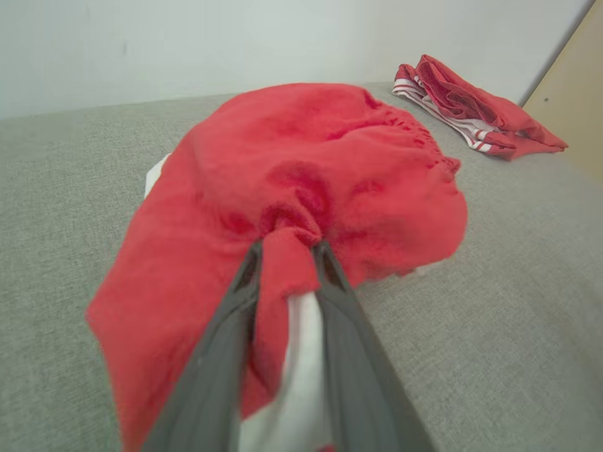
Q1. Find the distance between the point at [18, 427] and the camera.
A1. 3.6 inches

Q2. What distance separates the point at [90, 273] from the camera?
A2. 5.4 inches

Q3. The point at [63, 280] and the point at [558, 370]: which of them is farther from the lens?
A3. the point at [558, 370]

